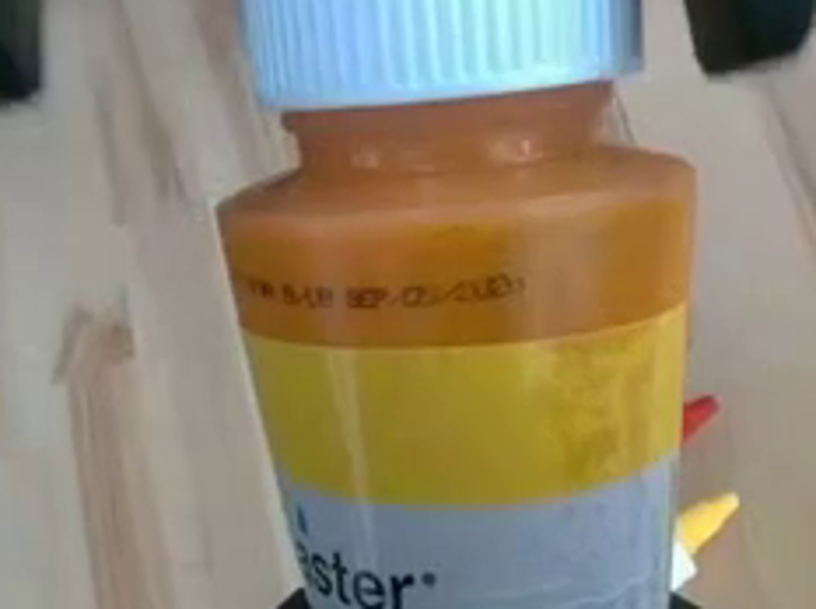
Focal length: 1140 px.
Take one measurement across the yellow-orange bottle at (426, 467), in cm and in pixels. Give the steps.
Actual size ≈ 2.7 cm
Edges: (278, 467), (670, 467)
Apparent size = 670 − 278 = 392 px
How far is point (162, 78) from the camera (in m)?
0.514
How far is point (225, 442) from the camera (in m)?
0.459
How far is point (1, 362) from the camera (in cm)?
49.7
